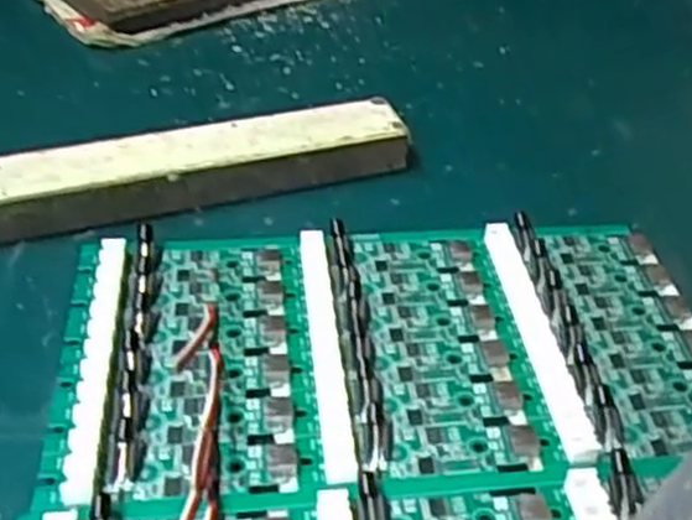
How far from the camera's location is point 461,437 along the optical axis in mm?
238

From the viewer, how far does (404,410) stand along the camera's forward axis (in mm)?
244

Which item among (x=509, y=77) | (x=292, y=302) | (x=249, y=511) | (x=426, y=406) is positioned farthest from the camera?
(x=509, y=77)

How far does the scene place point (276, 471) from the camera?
227mm

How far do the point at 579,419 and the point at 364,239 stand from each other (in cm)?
9.8

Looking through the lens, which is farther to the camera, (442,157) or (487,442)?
(442,157)

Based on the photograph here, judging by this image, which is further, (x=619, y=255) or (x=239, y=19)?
(x=239, y=19)

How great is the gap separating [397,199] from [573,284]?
0.07 m

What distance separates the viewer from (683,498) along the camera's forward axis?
160 millimetres

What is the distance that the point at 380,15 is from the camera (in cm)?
44.3

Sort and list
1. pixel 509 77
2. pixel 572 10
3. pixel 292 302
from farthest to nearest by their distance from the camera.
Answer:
pixel 572 10 → pixel 509 77 → pixel 292 302

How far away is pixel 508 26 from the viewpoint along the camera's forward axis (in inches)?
17.40

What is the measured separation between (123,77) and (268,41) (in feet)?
0.24

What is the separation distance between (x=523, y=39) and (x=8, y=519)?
1.052 feet

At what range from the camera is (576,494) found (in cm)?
22.4

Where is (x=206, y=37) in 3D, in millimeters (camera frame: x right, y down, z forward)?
(-66, -104, 417)

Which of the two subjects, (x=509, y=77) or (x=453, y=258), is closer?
(x=453, y=258)

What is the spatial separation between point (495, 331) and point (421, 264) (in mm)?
37

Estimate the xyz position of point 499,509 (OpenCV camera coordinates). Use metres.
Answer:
(0.038, 0.062, 0.223)

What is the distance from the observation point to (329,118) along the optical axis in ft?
1.10

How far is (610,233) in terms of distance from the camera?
31.1cm

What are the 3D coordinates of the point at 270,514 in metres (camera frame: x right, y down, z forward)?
(-0.018, 0.062, 0.220)

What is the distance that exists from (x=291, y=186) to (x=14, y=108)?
5.04 inches
